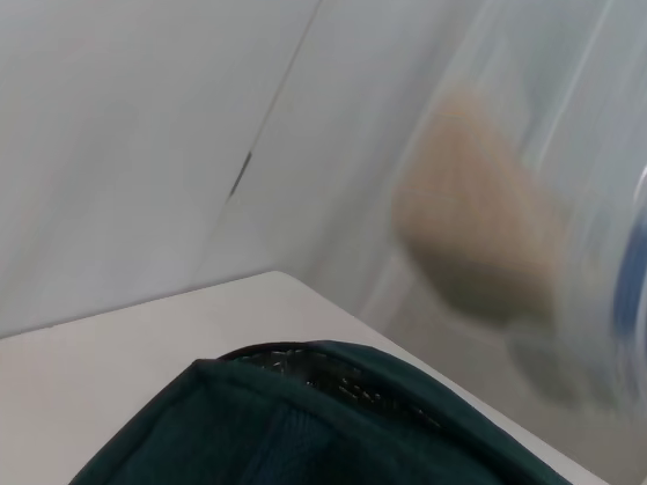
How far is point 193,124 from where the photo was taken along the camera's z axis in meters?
0.511

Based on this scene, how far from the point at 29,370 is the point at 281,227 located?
362 mm

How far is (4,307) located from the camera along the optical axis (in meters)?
0.447

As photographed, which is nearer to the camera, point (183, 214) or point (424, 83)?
point (183, 214)

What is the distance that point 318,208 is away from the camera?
83.6 cm

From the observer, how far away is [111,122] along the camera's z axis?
0.432 meters

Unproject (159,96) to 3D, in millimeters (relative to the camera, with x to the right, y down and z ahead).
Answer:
(-107, -95, 458)

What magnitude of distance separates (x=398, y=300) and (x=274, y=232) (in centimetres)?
89.1

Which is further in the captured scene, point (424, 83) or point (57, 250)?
point (424, 83)

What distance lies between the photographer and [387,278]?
1388 mm

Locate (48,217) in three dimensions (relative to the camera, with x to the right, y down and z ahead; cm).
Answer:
(-16.9, -1.6, 43.2)

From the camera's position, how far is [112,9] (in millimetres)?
383

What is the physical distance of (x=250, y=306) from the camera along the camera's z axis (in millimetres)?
716

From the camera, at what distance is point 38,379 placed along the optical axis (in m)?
0.453

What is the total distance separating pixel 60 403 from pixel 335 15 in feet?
1.237

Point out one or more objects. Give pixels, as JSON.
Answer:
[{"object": "blurred lunch box", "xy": [549, 229]}]

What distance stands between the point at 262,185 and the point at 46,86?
310 mm
